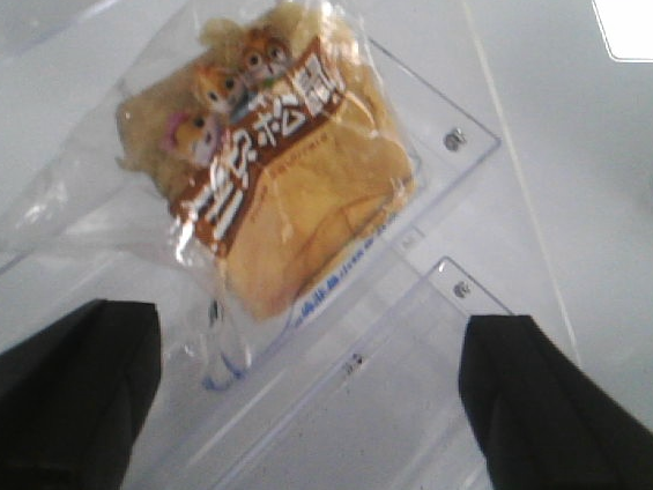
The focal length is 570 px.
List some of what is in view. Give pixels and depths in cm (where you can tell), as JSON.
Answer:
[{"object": "clear acrylic shelf", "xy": [457, 195]}, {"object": "bread", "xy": [279, 184], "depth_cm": 17.0}]

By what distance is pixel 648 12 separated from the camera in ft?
1.40

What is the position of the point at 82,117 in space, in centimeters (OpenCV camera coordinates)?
(-15.6, -8.2, 36.0)

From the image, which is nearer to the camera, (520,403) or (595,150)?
(520,403)

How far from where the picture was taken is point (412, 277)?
326 mm

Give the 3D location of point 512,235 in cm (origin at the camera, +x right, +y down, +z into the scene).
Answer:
(11.1, -0.6, 34.1)

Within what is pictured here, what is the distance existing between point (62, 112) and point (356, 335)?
0.23 meters

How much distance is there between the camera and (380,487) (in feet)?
0.91

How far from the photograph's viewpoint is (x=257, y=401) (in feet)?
0.96

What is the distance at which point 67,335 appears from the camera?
9.1 cm

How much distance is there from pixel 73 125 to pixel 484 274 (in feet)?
0.89

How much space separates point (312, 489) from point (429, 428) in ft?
0.21

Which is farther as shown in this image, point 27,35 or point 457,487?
point 27,35

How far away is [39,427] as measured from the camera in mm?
75

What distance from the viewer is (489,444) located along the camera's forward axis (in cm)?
9.3

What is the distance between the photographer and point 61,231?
1.061 feet

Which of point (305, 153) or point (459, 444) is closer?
point (305, 153)

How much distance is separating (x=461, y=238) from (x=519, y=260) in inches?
1.37
